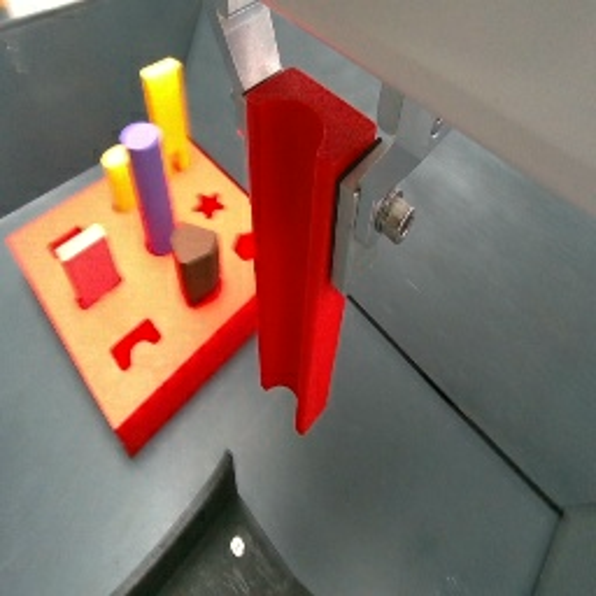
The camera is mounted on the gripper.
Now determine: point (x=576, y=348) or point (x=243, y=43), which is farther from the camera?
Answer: Point (x=576, y=348).
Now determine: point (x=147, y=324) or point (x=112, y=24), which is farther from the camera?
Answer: Point (x=112, y=24).
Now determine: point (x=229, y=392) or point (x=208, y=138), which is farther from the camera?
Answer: Point (x=208, y=138).
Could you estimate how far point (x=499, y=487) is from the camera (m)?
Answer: 0.35 m.
